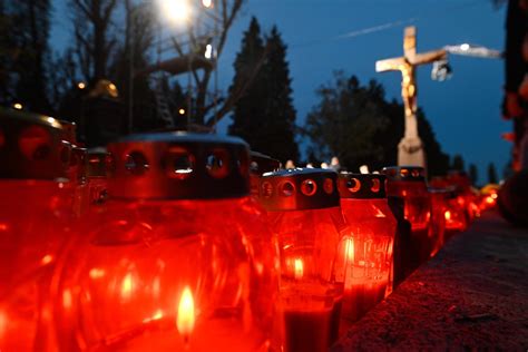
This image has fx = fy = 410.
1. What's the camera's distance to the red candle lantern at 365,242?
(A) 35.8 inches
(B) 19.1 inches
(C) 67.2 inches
(B)
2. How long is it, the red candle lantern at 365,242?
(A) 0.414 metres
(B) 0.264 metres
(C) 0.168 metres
(C)
